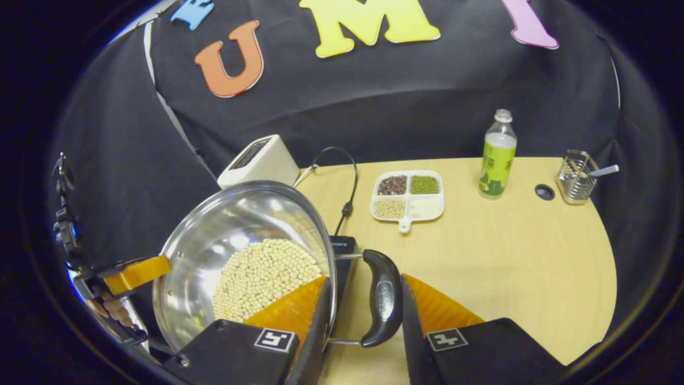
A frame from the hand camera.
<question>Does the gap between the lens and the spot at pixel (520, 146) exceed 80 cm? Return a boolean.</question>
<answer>False</answer>
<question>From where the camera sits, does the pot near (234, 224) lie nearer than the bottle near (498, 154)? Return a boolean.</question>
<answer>True</answer>
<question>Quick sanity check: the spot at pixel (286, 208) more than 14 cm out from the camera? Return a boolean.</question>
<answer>True</answer>
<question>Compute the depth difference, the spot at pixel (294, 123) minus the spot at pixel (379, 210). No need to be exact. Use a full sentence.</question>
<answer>From the camera, the spot at pixel (294, 123) is more distant than the spot at pixel (379, 210) by 25 cm.</answer>
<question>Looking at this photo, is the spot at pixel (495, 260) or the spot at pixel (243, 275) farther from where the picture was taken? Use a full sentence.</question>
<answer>Comparing how far the spot at pixel (495, 260) and the spot at pixel (243, 275) are from the camera, the farther is the spot at pixel (495, 260).</answer>
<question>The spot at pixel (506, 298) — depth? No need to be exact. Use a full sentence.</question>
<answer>The z-distance from the camera to the spot at pixel (506, 298) is 21 cm.</answer>
